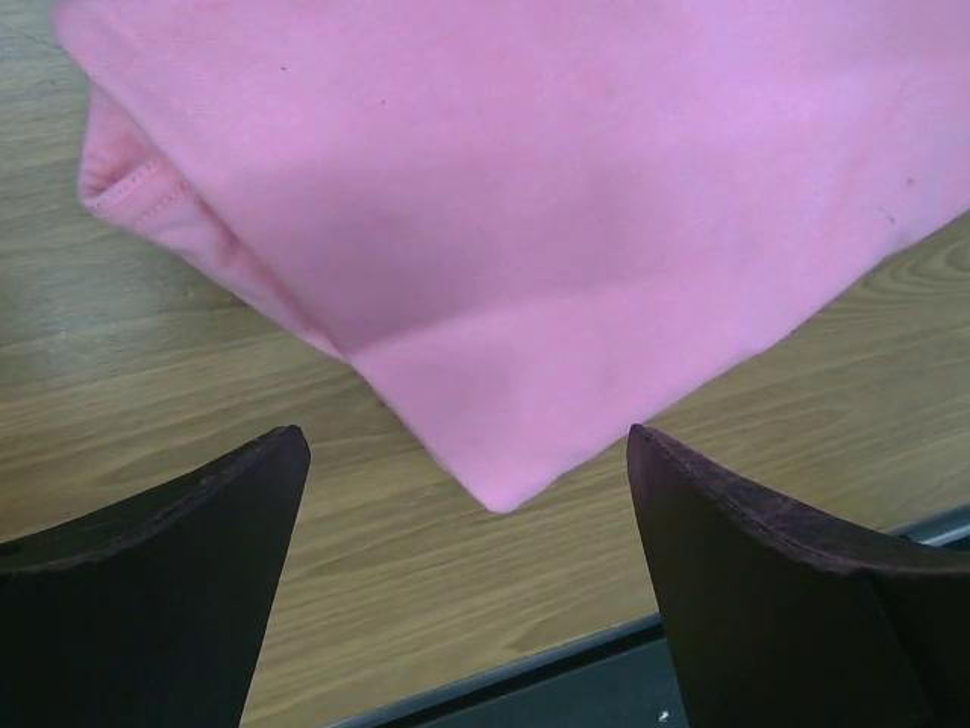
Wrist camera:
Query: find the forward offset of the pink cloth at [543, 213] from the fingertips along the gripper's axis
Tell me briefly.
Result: The pink cloth at [543, 213] is 0.061 meters ahead.
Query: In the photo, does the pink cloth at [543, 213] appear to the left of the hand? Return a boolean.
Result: False
